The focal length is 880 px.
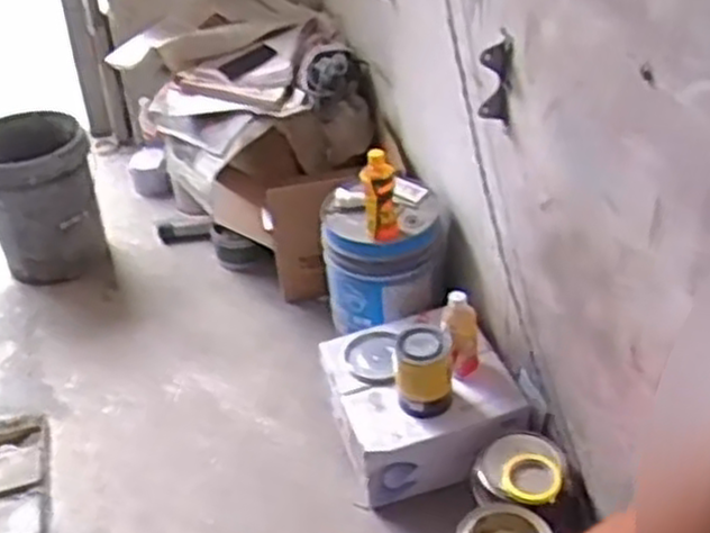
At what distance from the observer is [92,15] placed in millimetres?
2671

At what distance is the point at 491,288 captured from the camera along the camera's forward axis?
172.6 centimetres

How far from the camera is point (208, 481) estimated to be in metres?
1.756

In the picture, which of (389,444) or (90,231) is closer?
(389,444)

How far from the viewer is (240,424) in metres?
1.882

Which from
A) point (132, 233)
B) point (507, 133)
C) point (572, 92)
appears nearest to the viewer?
point (572, 92)

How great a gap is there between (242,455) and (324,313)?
0.495 m

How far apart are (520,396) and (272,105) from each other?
1.107 meters

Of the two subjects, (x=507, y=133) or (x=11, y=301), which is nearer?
(x=507, y=133)

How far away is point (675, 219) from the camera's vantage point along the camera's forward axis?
3.584 feet

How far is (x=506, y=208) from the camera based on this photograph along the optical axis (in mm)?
1565

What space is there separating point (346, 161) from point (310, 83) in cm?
23.7

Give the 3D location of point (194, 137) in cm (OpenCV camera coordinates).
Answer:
(-41.2, -33.1, 226.2)

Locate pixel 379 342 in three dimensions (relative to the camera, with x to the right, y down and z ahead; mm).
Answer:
(51, 158, 1827)

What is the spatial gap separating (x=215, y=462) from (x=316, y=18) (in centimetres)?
145.6

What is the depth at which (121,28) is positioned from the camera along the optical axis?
105.85 inches

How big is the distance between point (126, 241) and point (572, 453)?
1.460 metres

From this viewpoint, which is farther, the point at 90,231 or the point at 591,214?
the point at 90,231

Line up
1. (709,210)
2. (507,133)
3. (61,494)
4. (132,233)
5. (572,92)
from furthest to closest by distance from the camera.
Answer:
(132,233) → (61,494) → (507,133) → (572,92) → (709,210)

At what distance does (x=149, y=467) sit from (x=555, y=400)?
0.825 m

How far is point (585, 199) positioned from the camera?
133.5cm

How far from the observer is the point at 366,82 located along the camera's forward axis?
2.317 meters

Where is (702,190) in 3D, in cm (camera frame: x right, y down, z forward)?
(42.8, -9.3, 106.8)
